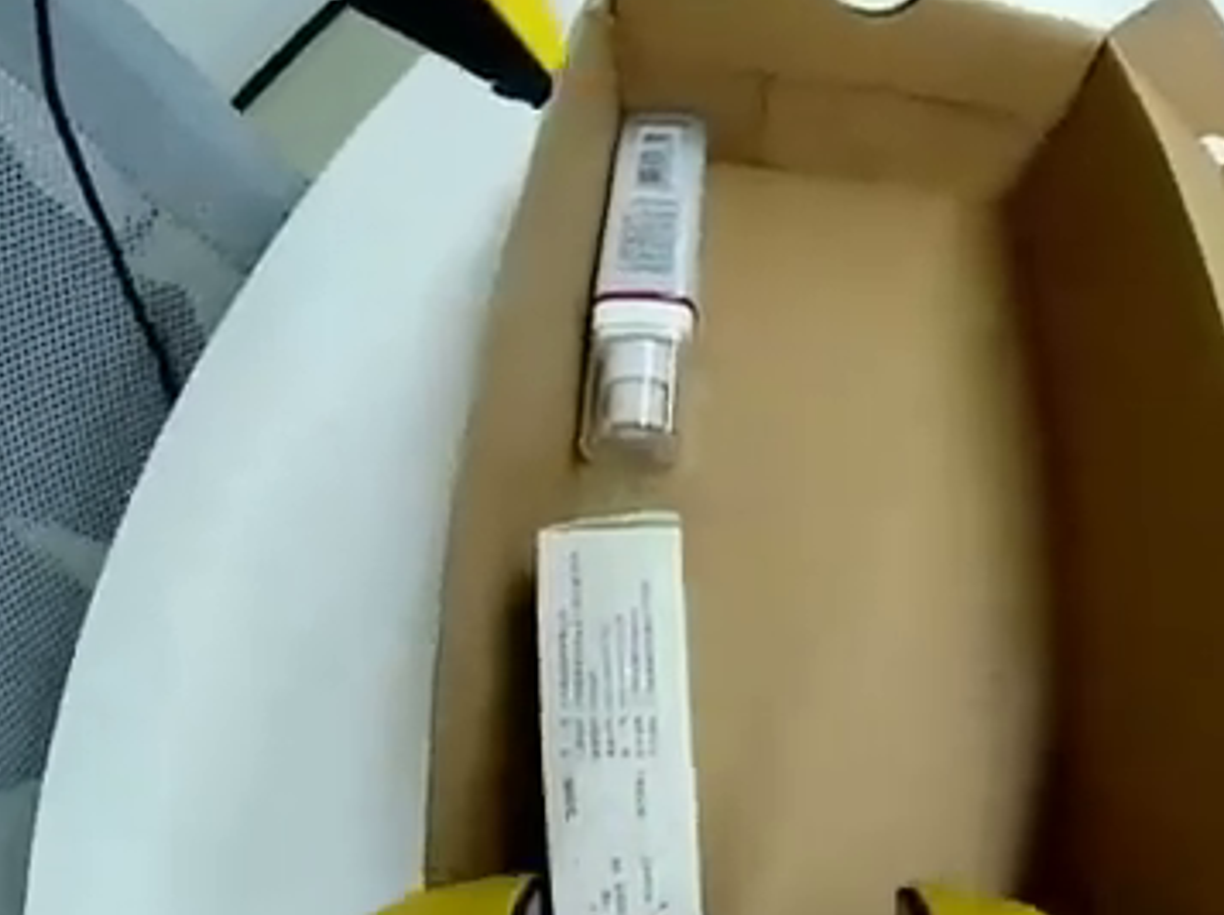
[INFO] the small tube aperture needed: 2.8 cm
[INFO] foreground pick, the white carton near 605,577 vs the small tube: the white carton
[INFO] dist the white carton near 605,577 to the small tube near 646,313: 8.9 cm
